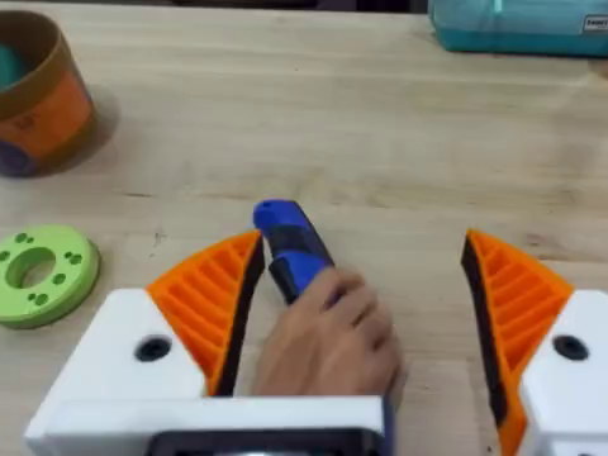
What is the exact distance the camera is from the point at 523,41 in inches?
18.00

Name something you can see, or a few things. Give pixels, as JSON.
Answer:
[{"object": "smooth blue screwdriver", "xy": [291, 248]}]

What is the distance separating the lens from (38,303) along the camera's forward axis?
16.43 inches

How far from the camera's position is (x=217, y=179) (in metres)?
0.447

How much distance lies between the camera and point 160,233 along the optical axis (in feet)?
1.469

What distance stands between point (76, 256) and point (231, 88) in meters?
0.206

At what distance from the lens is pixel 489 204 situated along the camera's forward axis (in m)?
0.432

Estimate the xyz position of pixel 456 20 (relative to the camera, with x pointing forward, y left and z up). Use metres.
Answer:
(0.453, -0.154, 0.210)

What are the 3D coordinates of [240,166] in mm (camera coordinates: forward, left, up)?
(447, 60, 58)

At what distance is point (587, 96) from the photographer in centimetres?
43.2

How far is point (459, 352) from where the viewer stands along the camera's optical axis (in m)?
0.427

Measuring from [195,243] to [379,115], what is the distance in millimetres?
212

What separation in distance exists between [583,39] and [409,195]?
0.250 meters

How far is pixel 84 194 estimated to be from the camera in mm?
453

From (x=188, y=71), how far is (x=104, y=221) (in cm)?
16.1
